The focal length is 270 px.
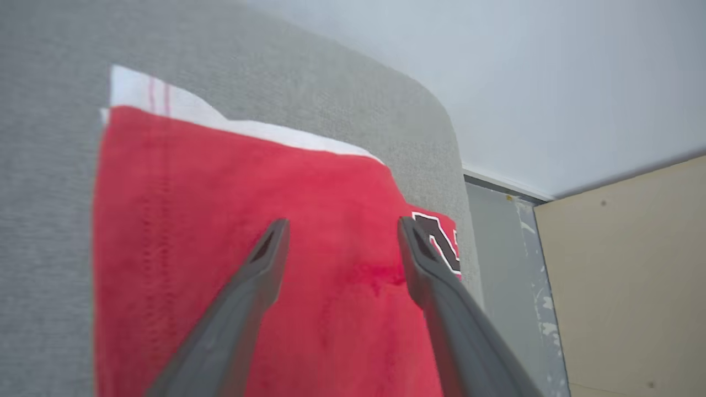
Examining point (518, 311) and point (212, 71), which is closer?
point (212, 71)

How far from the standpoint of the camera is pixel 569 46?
1.295 ft

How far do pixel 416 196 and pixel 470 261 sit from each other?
0.08m

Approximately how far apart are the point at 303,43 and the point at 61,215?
22.4 cm

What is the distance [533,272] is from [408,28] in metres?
0.66

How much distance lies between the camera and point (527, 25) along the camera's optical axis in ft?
1.22

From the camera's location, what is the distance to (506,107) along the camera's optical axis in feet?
1.68

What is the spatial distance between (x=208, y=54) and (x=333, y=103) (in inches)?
3.97

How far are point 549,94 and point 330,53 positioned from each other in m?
0.44

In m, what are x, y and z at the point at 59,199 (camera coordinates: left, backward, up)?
(0.148, -0.129, 0.010)

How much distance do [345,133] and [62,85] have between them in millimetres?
182

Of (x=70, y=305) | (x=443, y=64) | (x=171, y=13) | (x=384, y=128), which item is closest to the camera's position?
(x=70, y=305)

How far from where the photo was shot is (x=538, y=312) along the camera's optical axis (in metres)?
0.65

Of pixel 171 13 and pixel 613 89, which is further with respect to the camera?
pixel 613 89

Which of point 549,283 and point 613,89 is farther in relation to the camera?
point 549,283

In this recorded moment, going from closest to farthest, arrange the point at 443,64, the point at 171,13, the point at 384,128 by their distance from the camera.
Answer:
the point at 171,13
the point at 384,128
the point at 443,64

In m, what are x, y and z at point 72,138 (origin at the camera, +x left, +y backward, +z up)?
(0.151, -0.138, 0.044)

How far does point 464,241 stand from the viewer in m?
0.27

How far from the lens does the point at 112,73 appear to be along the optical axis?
15.7 centimetres

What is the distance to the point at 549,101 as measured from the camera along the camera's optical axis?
19.43 inches

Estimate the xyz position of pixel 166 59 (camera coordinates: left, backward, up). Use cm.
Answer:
(12.5, -17.6, 10.7)

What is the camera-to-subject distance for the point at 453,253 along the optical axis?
0.23 m

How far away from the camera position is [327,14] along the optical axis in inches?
14.33
